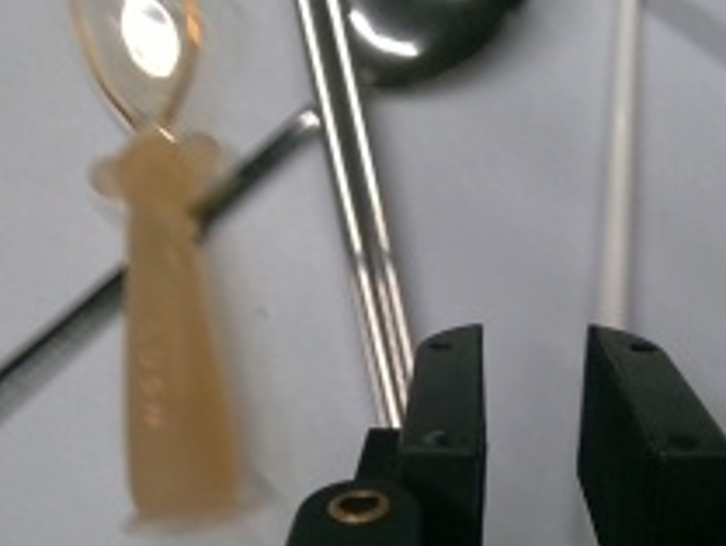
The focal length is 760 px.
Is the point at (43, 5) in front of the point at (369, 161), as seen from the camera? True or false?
False

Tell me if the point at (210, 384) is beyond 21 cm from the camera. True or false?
False

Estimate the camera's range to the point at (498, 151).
16.4 cm

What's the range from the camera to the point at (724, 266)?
14.7 cm

